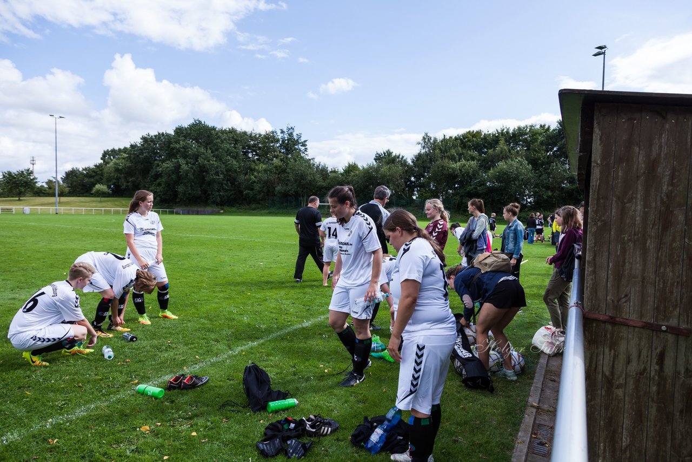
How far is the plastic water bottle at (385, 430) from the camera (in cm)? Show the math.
Edges: (398, 408), (369, 451)
Physical span ~ 43.6 cm
Span in the image = sqrt((398 - 369)**2 + (451 - 408)**2) = 52 px
Focal length ~ 430 px
Depth = focal length * physical span / span in the image = 430 * 43.6 / 52 = 360.5 cm
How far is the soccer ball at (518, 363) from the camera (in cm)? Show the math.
Edges: (514, 350), (517, 374)
Physical span ~ 30.2 cm
Span in the image = sqrt((517 - 514)**2 + (374 - 350)**2) = 24 px
Depth = focal length * physical span / span in the image = 430 * 30.2 / 24 = 541.1 cm
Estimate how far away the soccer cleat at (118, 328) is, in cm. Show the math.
Edges: (107, 326), (130, 330)
Physical span ~ 33.9 cm
Span in the image = sqrt((130 - 107)**2 + (330 - 326)**2) = 23 px
Depth = focal length * physical span / span in the image = 430 * 33.9 / 23 = 633.8 cm
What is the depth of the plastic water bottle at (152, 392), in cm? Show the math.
Edges: (136, 387), (164, 394)
Physical span ~ 29.4 cm
Span in the image = sqrt((164 - 136)**2 + (394 - 387)**2) = 29 px
Depth = focal length * physical span / span in the image = 430 * 29.4 / 29 = 435.9 cm
